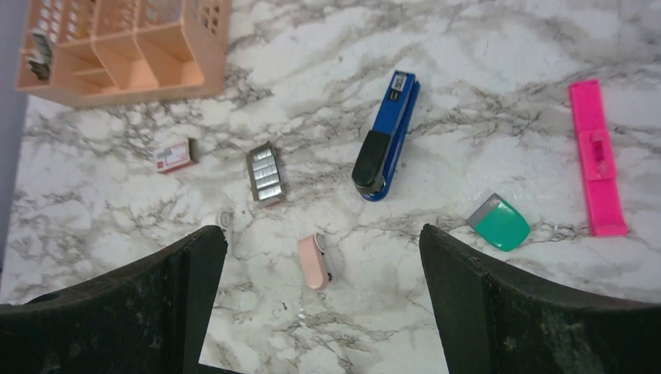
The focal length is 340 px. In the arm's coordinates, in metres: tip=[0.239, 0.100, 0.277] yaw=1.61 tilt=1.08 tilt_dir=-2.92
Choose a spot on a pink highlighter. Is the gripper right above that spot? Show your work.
Pink highlighter: at (596, 157)
Where the gripper would land: (404, 243)
Offset right in the image ~ 0.192 m
Offset up in the image ~ 0.080 m
Image right, in the arm's axes = (cos(yaw), sin(yaw)) = (cos(1.61), sin(1.61)) = (-0.039, 0.999)
Image up, in the arm's axes = (-sin(yaw), cos(yaw)) = (-0.999, -0.039)
Move = offset right * image right + offset up * image up = 0.192 * (-0.039, 0.999) + 0.080 * (-0.999, -0.039) = (-0.087, 0.189) m
Goal = tip + move = (0.239, 0.100) + (-0.087, 0.189) = (0.152, 0.289) m
Length of the move = sqrt((-0.087)**2 + 0.189**2) = 0.208 m
Lined up (within 0.02 m)? 0.208 >= 0.02, so no
